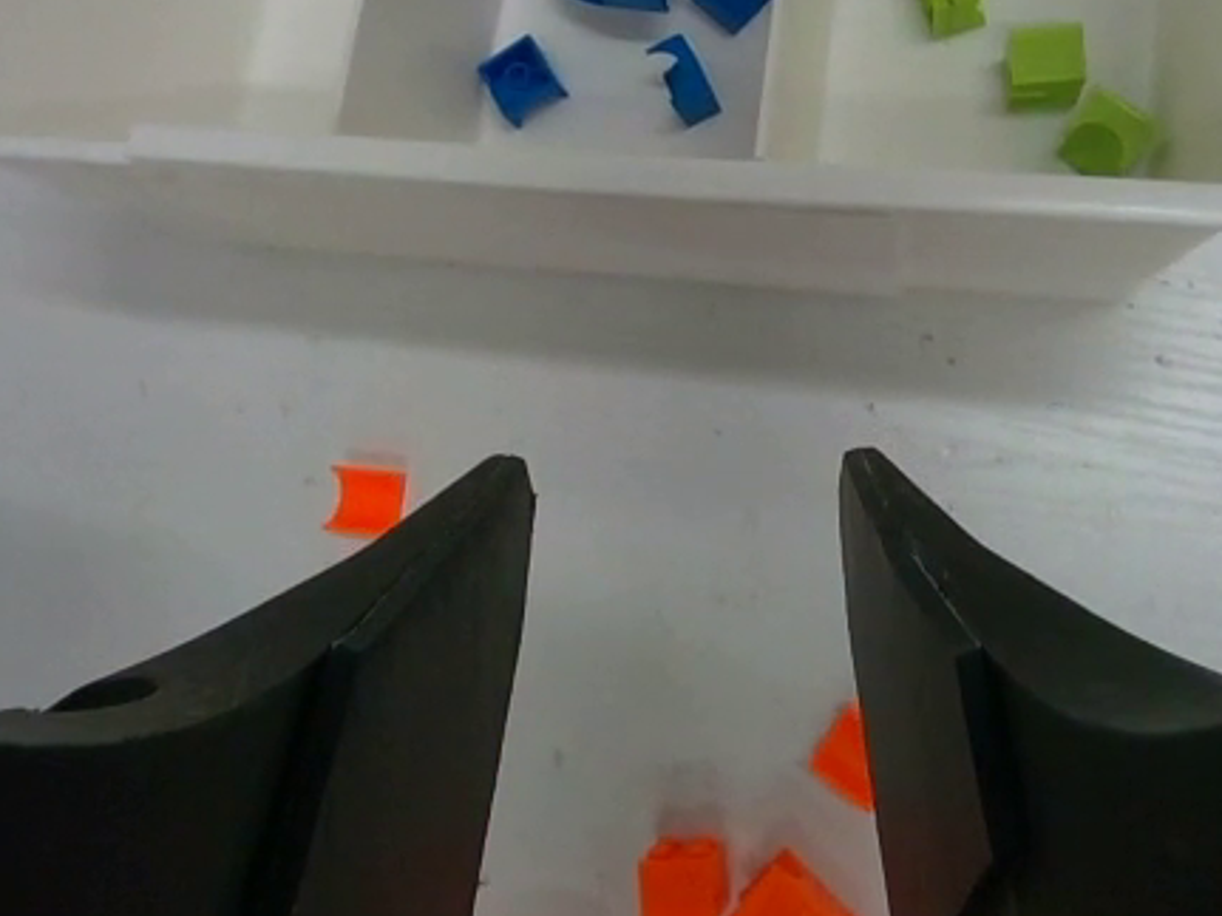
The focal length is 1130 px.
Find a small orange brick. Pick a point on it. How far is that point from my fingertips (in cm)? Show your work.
Where the fingertips would meet: pixel (683, 476), depth: about 14.9 cm
Small orange brick: pixel (681, 877), depth: about 23.1 cm
Ahead = object depth - fingertip depth = 23.1 - 14.9 = 8.2 cm
Right of the fingertips: about -0.3 cm
Down from the fingertips: about 9.4 cm
Total distance = sqrt(ahead^2 + right^2 + down^2) = sqrt(8.2^2 + (-0.3)^2 + 9.4^2) = 12.5 cm
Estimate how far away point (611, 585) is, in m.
0.261
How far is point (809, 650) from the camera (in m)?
0.249
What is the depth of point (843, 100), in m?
0.268
